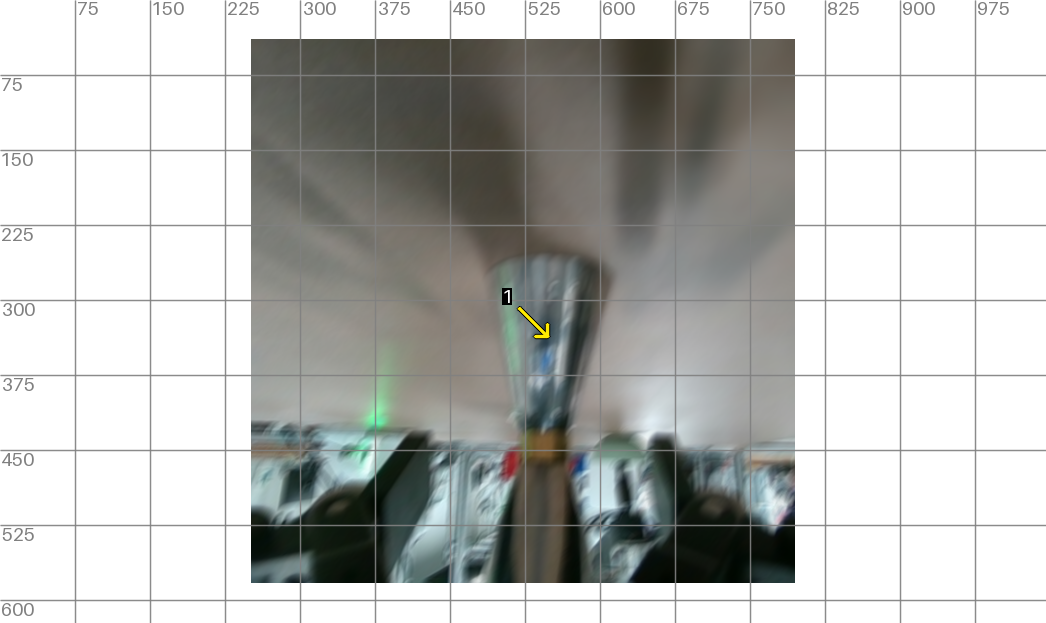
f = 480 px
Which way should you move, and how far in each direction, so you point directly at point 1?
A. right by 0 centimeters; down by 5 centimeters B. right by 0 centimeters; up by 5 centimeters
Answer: B.
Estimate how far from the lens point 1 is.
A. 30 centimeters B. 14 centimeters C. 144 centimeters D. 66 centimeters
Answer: B.
